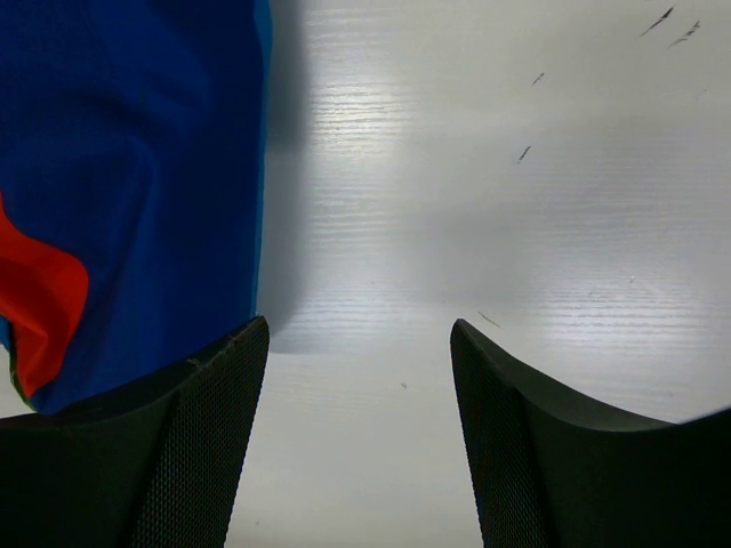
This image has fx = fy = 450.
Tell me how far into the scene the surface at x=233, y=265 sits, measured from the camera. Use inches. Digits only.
9.0
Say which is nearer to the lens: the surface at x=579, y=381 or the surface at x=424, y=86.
surface at x=424, y=86
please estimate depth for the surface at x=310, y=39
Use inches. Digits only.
9.0
